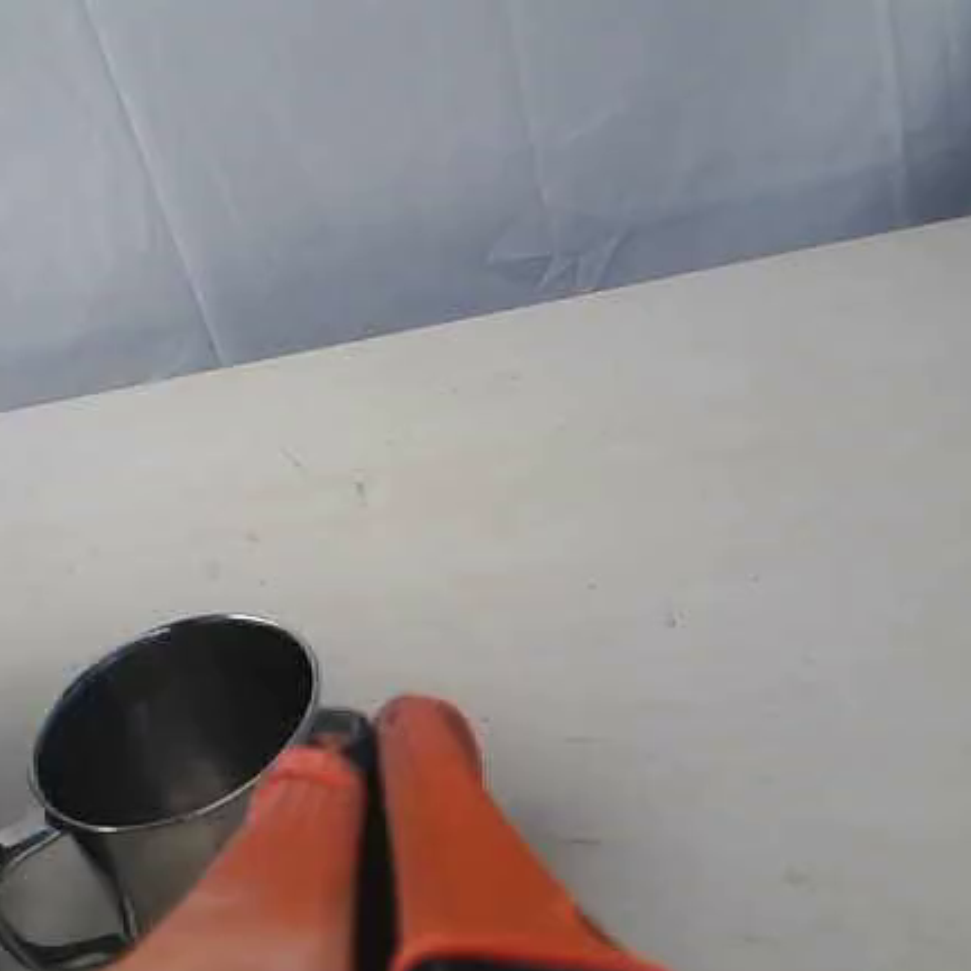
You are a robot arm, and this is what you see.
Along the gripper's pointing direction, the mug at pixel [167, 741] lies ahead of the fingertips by 20.8 cm.
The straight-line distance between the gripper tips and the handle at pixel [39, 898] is 30.4 cm.
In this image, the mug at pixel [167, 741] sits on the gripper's left.
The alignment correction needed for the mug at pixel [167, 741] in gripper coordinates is 6.7 cm left and 13.0 cm down.
